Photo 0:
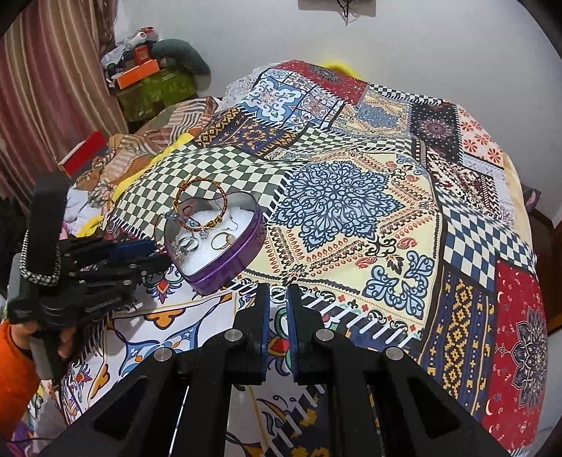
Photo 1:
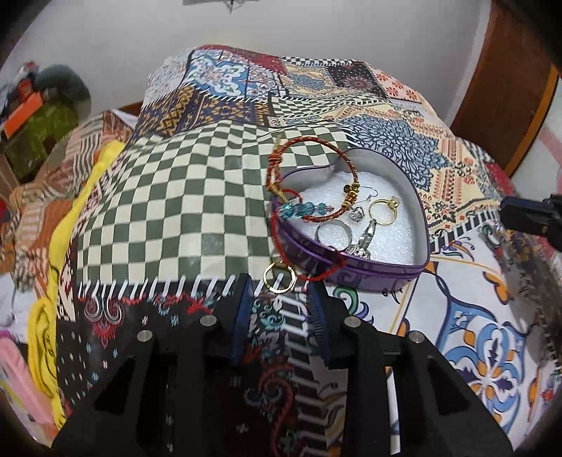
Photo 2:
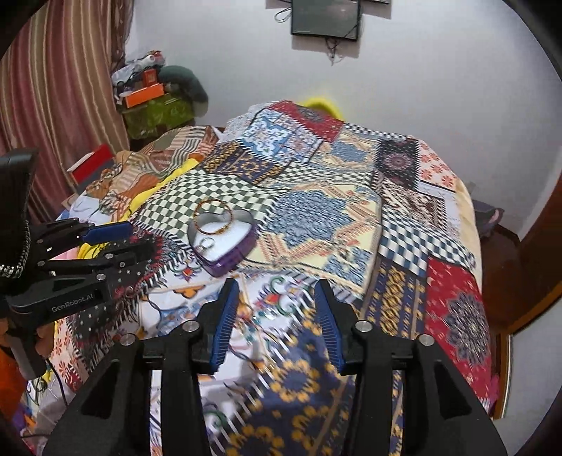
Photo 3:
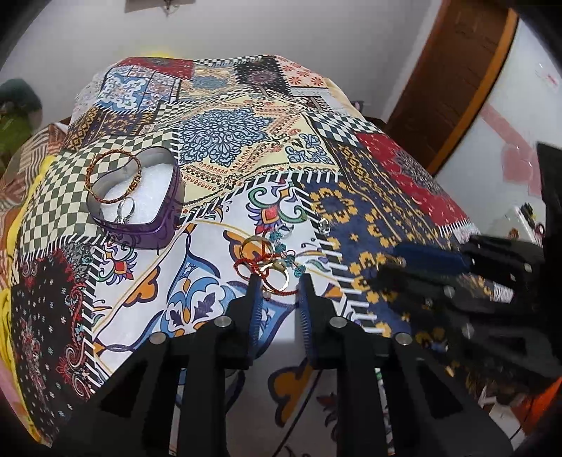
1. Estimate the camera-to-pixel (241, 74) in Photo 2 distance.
approx. 47.9 inches
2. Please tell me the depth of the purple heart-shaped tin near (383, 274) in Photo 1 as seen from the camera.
approx. 4.0 inches
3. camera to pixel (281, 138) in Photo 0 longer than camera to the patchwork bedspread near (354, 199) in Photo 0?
yes
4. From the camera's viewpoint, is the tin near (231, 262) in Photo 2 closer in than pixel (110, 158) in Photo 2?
yes
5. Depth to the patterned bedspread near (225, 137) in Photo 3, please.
approx. 9.4 inches
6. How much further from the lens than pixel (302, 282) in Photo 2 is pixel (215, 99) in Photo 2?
approx. 47.1 inches
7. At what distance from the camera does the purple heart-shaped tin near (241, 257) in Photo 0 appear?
approx. 7.6 inches
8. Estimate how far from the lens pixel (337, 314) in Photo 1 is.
approx. 3.3 inches
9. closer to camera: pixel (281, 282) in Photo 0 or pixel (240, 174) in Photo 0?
pixel (281, 282) in Photo 0
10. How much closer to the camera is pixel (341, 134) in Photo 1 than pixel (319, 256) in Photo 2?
2.5 inches
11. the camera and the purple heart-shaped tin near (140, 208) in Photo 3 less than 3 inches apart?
no
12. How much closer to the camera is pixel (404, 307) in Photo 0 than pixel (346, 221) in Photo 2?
6.9 inches
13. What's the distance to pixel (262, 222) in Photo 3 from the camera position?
approx. 6.1 inches
